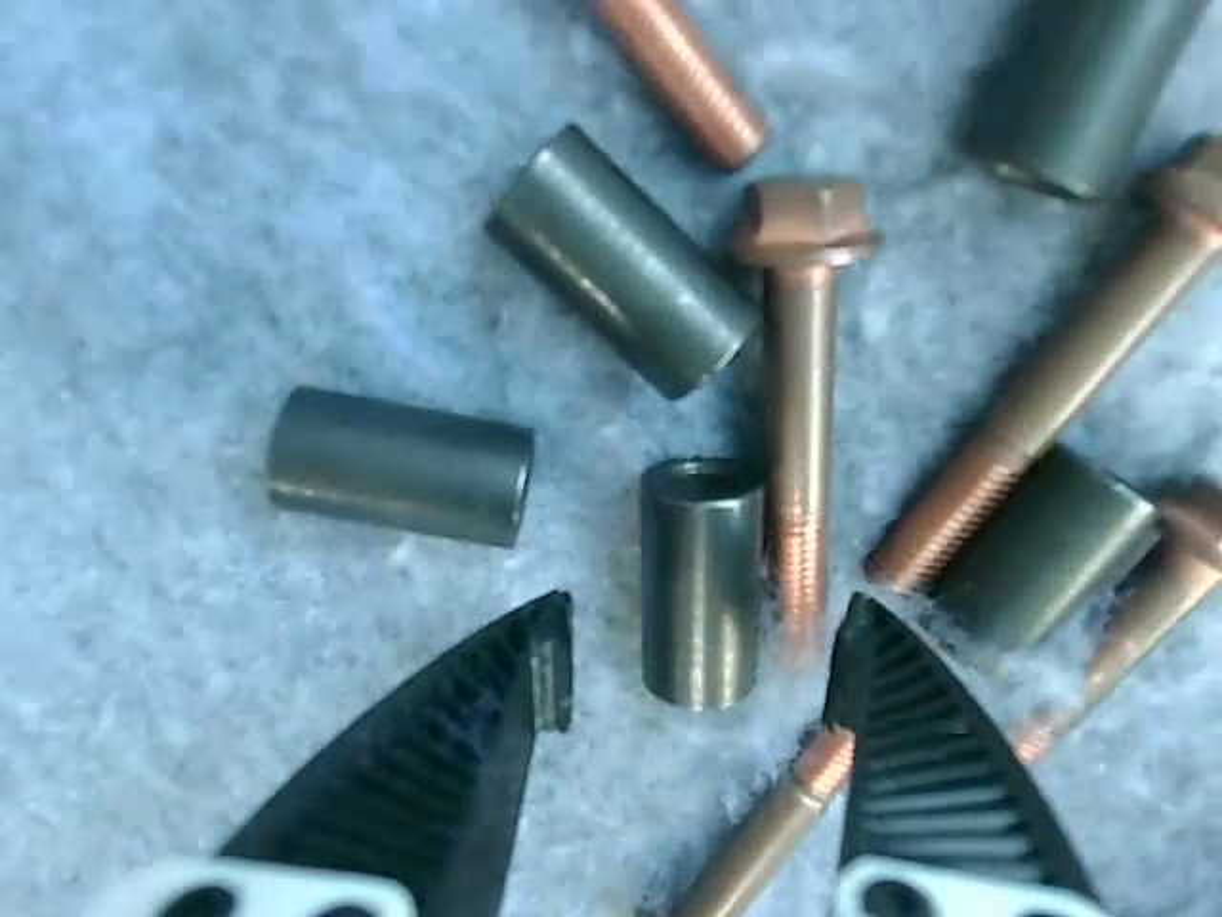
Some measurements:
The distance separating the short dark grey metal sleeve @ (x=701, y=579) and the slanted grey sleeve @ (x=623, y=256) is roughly 1.8 inches.
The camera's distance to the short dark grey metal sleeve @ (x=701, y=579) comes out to 4.8 inches.
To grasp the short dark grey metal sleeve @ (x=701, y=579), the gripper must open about 0.7 inches.
